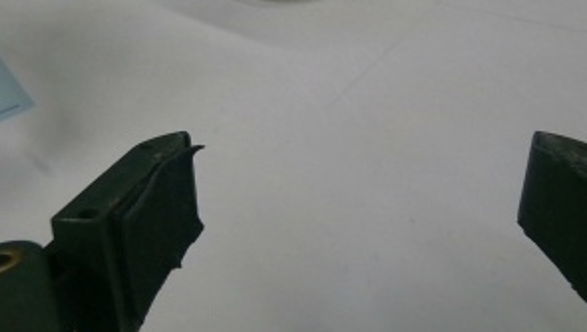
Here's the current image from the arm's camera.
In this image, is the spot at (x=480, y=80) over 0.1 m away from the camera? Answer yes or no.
yes
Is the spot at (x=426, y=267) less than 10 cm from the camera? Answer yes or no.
no
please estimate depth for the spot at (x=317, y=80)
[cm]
From where the picture was taken, the spot at (x=317, y=80) is about 25.9 cm away.
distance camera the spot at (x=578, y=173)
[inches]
The distance from the camera to the spot at (x=578, y=173) is 3.0 in.
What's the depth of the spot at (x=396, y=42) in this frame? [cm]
Seen from the camera, the spot at (x=396, y=42) lies at a depth of 27.2 cm.
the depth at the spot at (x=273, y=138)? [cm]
Seen from the camera, the spot at (x=273, y=138) lies at a depth of 23.1 cm.
